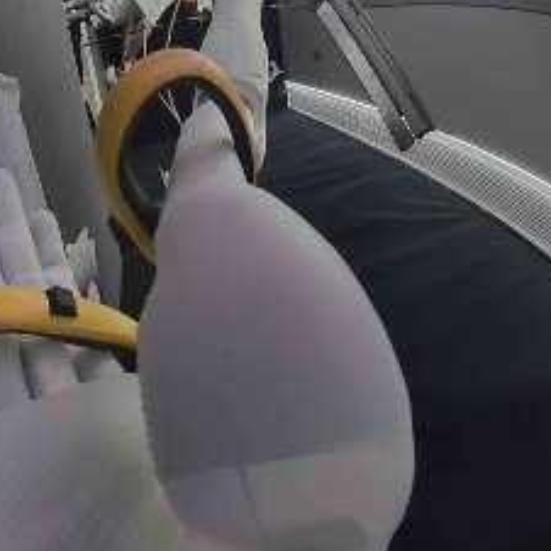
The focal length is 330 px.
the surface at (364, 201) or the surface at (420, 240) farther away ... the surface at (364, 201)
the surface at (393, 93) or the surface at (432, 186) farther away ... the surface at (432, 186)
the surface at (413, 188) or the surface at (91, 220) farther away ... the surface at (413, 188)
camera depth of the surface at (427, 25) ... 5 ft
